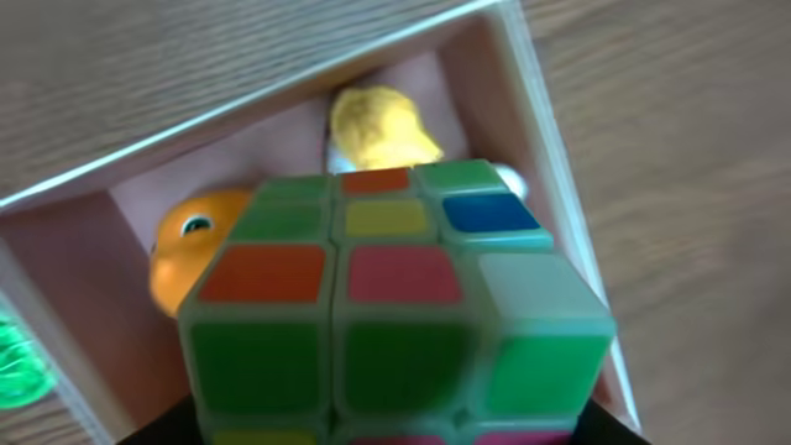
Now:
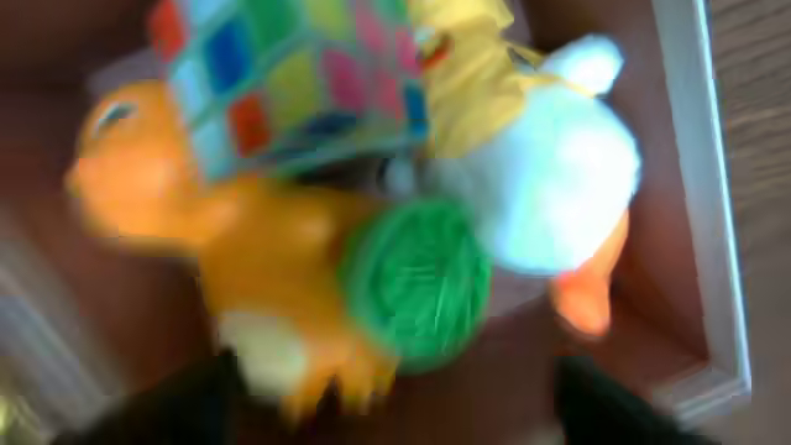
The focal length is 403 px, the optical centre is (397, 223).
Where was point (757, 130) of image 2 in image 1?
[658, 208]
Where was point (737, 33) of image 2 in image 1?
[633, 136]
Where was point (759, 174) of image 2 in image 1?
[664, 242]
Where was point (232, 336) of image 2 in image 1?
hidden
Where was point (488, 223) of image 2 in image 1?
hidden
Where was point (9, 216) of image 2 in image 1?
[62, 324]
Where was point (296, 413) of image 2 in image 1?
out of view
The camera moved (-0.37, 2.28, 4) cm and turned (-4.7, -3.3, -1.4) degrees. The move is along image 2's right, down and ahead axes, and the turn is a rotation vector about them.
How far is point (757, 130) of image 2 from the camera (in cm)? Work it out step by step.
Same point in image 1: (658, 208)
Lens distortion: small
Corrected for the turn = (658, 208) rotated by (4.7, 3.3, 1.4) degrees = (695, 180)
Disparity in x = 695 - 757 = -62 px
Pixels from centre = 695 - 397 = 298 px
Depth = (focal length * move right - pixels from centre * move ahead) / disparity = (403 * (-0.37) - 298 * 4) / (-62) = (-149.11 - 1192) / (-62) = -1341.11 / (-62) = 21.6 cm
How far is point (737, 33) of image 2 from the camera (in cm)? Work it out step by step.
Same point in image 1: (633, 136)
Lens distortion: small
Corrected for the turn = (633, 136) rotated by (4.7, 3.3, 1.4) degrees = (673, 103)
Disparity in y = 103 - 33 = 70 px
Pixels from centre = 103 - 223 = -120 px
Depth = (focal length * move down - pixels from centre * move ahead) / disparity = (403 * 2.28 - (-120) * 4) / 70 = (918.84 - (-480)) / 70 = 1398.84 / 70 = 20.0 cm
